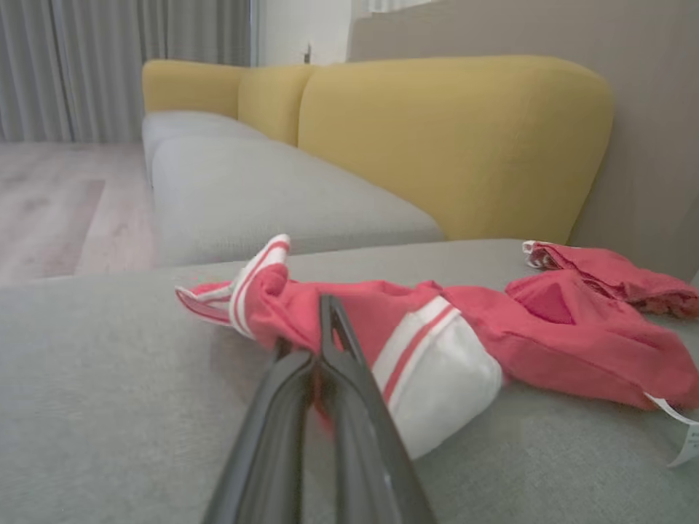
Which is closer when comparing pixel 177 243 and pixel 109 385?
pixel 109 385

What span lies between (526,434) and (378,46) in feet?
5.567

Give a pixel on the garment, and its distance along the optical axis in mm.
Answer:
(547, 342), 250 mm

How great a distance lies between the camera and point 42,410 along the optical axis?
0.187 m

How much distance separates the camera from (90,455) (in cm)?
17.0

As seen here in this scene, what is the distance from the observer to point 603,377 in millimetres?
255

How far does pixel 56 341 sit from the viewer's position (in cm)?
24.1

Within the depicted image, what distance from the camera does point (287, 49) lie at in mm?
2449

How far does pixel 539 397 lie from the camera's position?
0.268 meters

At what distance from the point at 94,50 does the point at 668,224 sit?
12.147 feet

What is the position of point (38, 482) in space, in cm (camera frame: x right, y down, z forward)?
(-15.5, 11.1, 15.2)

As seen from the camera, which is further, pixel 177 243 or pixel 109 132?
pixel 109 132

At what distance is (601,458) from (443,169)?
0.702 metres

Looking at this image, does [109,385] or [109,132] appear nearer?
[109,385]

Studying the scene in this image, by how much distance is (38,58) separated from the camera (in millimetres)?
2518

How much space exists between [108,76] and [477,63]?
10.647ft

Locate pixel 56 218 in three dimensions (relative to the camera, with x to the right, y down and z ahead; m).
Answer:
(-1.217, -0.184, 1.354)

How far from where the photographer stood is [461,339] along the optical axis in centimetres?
19.1
